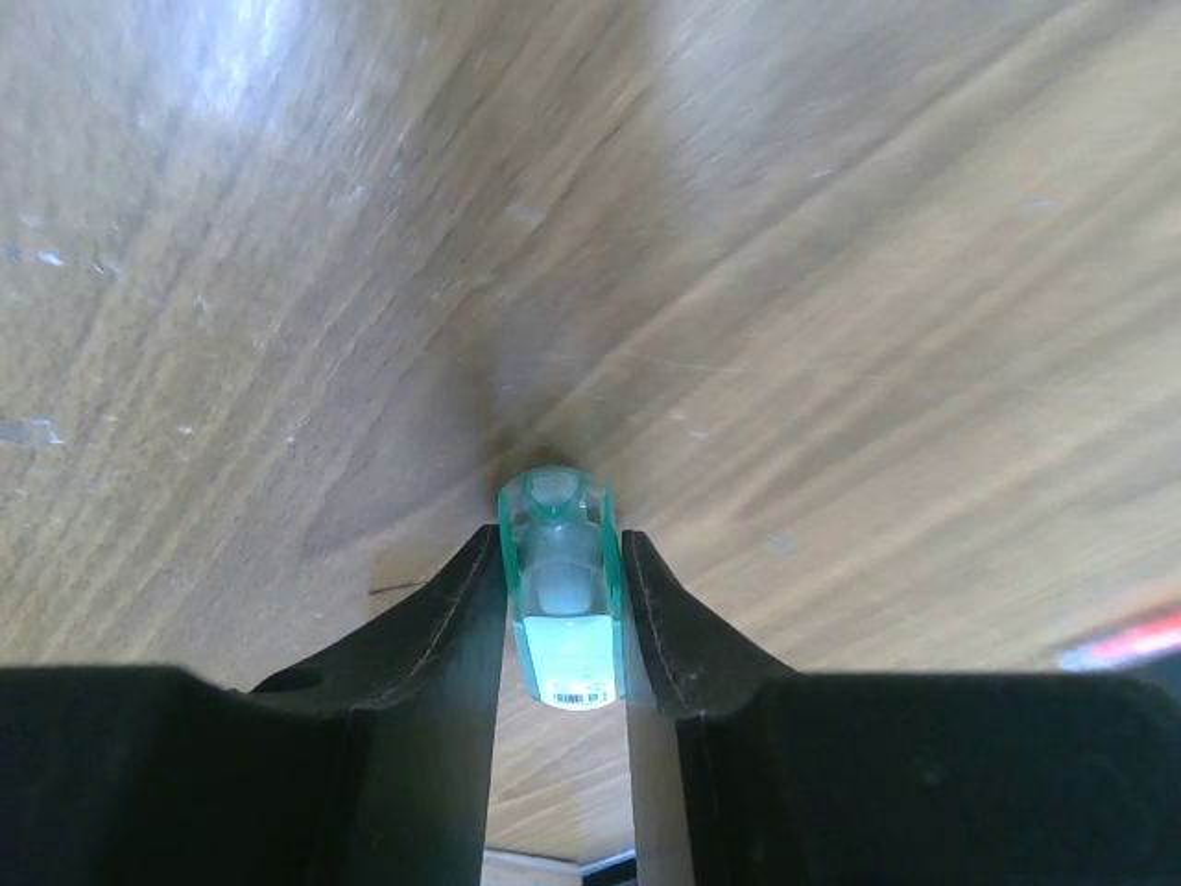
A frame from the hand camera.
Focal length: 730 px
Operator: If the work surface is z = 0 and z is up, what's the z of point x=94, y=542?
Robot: 0.0 centimetres
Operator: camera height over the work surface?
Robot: 9.5 centimetres
